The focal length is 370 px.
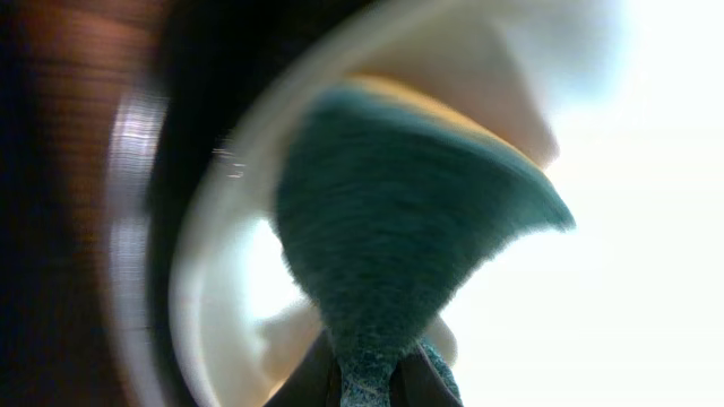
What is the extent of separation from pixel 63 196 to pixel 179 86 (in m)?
0.04

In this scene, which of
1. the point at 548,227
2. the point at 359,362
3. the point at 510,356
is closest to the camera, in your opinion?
the point at 359,362

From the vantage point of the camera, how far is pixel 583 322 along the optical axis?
111 millimetres

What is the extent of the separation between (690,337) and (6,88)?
19.5 cm

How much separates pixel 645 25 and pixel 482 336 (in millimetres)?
88

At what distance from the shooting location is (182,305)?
10.5 cm

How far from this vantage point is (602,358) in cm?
11.8

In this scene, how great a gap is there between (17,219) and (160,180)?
1.66 inches

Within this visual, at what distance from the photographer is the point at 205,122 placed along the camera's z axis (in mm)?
83

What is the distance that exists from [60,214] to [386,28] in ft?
0.30

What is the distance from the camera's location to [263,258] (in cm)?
9.8

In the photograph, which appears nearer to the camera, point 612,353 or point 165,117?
point 165,117

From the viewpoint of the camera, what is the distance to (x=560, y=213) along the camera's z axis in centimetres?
9.4

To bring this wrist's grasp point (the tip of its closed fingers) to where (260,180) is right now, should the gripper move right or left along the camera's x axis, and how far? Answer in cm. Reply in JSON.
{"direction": "left", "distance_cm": 2.4}

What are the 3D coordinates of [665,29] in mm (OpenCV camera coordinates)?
(61, -35, 73)

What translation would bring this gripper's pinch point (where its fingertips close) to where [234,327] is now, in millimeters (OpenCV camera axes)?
(-37, 3, 12)

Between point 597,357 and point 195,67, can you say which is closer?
point 195,67

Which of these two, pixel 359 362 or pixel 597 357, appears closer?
pixel 359 362

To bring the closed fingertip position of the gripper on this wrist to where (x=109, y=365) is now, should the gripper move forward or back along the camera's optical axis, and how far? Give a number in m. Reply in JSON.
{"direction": "forward", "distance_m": 0.025}

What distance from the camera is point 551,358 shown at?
0.12 m

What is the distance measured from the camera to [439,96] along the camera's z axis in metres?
0.09

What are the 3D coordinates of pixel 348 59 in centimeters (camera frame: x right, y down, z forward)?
(-0.3, -3.1, 7.9)

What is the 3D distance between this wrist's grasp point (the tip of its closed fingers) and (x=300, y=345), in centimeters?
2.4

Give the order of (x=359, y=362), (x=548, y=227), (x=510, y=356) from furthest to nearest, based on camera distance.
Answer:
(x=510, y=356) → (x=548, y=227) → (x=359, y=362)

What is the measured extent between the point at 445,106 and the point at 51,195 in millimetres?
100

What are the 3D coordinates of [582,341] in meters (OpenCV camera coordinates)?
(0.068, 0.044, 0.115)

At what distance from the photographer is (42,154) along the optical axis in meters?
0.09
